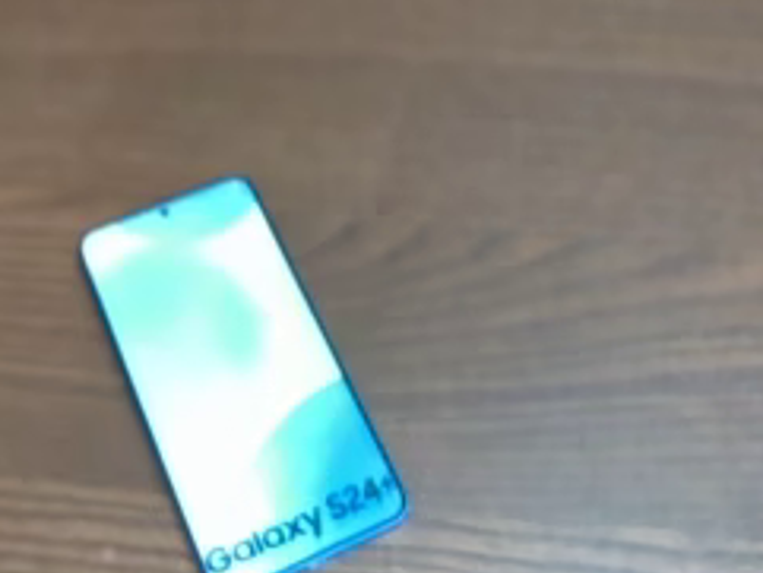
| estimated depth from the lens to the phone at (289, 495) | 36 cm |
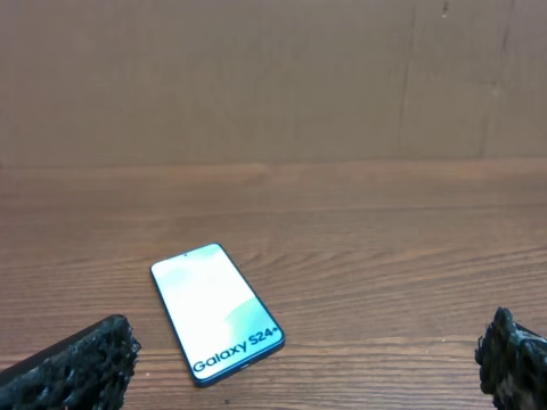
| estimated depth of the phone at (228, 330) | 30 cm |
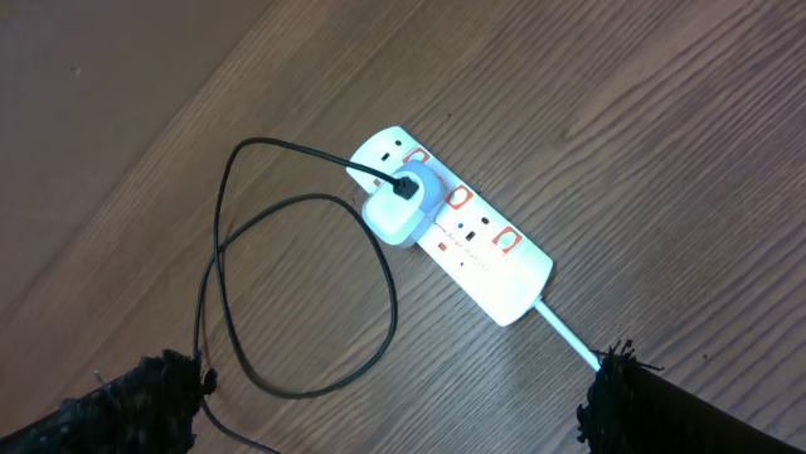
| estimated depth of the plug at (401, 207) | 33 cm |
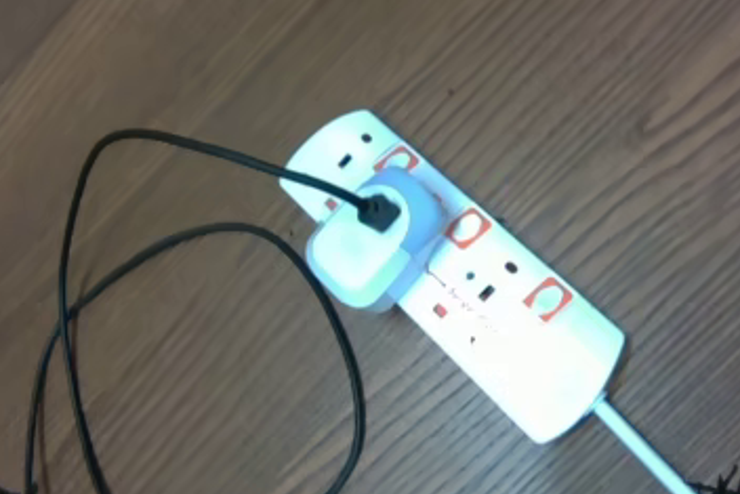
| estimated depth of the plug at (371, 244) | 33 cm |
